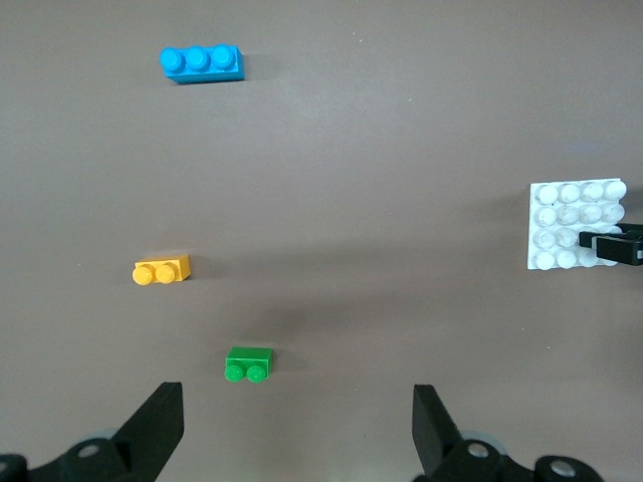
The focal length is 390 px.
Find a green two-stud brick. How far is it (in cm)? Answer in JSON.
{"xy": [248, 365], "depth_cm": 56.1}
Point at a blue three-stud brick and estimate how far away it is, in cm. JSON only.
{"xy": [200, 63], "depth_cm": 47.7}
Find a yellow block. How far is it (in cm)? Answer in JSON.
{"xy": [161, 271], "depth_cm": 52.6}
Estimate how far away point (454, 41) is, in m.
0.519
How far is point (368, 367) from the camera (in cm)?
60.7
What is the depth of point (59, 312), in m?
0.586
